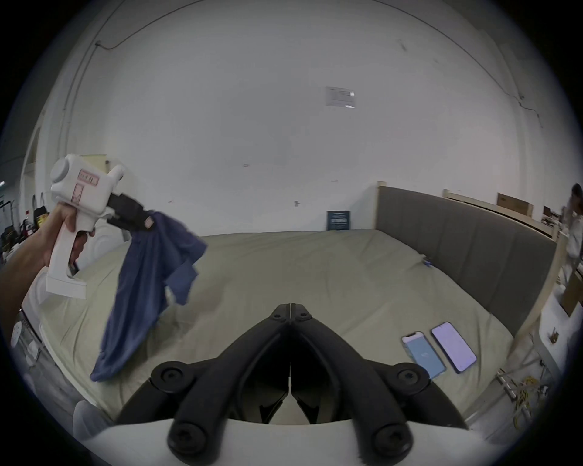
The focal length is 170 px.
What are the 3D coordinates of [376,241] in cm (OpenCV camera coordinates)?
(46.6, 4.8, 87.4)

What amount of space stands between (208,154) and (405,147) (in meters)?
1.50

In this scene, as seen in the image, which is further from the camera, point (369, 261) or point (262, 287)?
point (369, 261)

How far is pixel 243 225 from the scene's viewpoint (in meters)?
1.22

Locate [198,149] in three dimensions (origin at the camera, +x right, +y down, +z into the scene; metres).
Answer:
(-0.670, -0.604, 1.027)

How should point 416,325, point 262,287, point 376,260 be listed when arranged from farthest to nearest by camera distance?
point 376,260
point 262,287
point 416,325

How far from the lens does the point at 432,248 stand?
58.2cm

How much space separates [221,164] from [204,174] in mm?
154

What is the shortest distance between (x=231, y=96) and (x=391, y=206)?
1307 millimetres

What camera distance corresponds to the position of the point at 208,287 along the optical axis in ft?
1.83

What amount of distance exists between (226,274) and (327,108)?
47.33 inches

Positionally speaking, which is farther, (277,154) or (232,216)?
(232,216)

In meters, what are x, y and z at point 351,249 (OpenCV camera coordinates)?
(0.295, 0.083, 0.818)

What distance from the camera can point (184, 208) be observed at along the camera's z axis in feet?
3.78

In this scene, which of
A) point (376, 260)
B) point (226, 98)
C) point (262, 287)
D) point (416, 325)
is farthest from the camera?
point (226, 98)

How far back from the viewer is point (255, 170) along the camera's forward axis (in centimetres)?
110.5

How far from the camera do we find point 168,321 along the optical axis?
14.98 inches

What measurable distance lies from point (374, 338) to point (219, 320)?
41.8 cm

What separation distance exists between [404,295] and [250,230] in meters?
1.04

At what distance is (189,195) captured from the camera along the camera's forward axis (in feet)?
3.69

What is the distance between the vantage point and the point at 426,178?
115.1 cm

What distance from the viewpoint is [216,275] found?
640 mm
